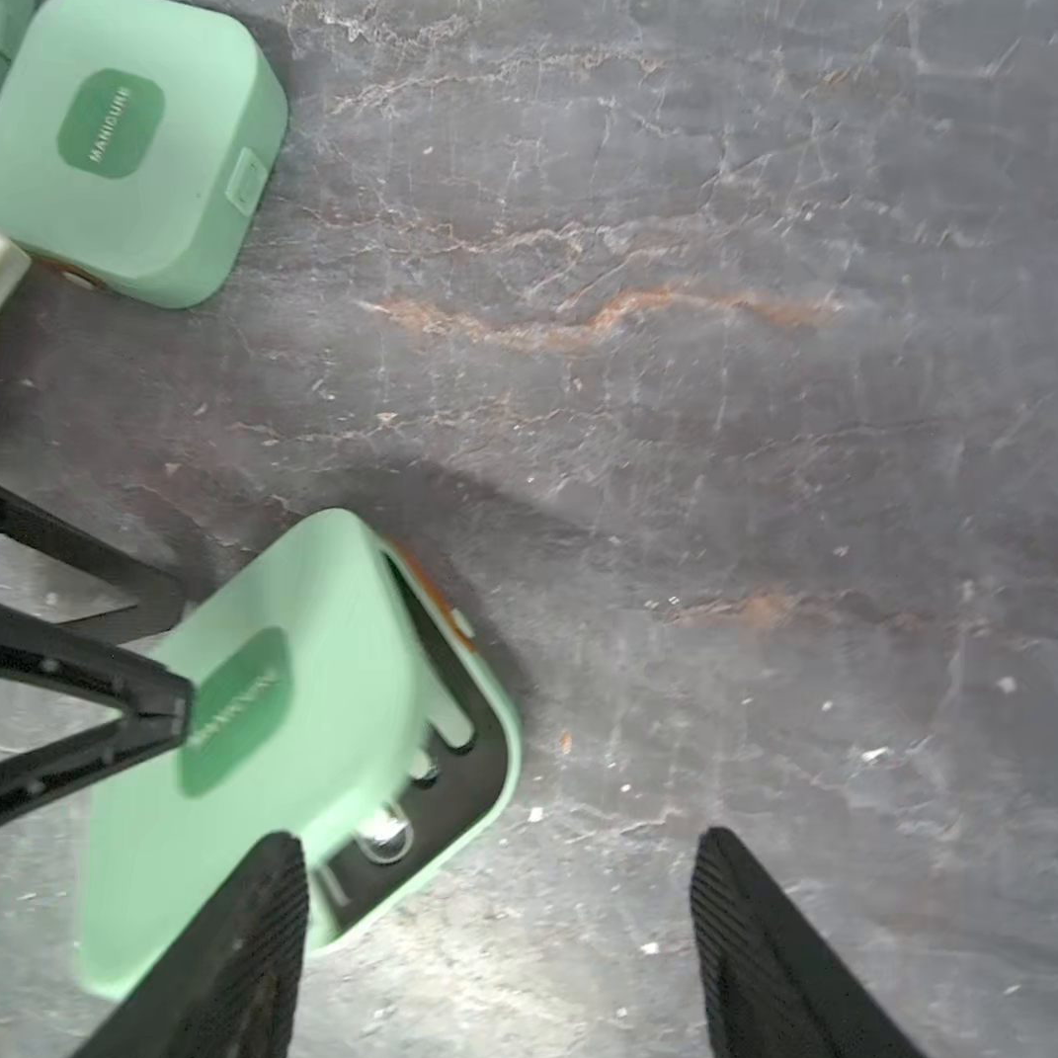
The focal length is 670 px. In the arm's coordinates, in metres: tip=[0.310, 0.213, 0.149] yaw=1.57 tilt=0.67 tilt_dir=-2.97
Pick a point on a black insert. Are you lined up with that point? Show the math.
Black insert: at (476, 756)
Going straight down, the gripper lands at: (558, 749)
Error right in the image ≈ -0.028 m
Error up in the image ≈ -0.002 m
Image right, in the arm's axes = (cos(yaw), sin(yaw)) = (cos(1.57), sin(1.57)) = (0.001, 1.000)
Image up, in the arm's axes = (-sin(yaw), cos(yaw)) = (-1.000, 0.001)
Move = error right · image right + error up · image up = -0.028 · (0.001, 1.000) + (-0.002) · (-1.000, 0.001) = (0.002, -0.028) m
New position = tip + move = (0.310, 0.213) + (0.002, -0.028) = (0.312, 0.185) m
Distance to move = √(0.002² + (-0.028)²) = 0.028 m
Lined up (within 0.02 m)? 0.028 ≥ 0.02, so no
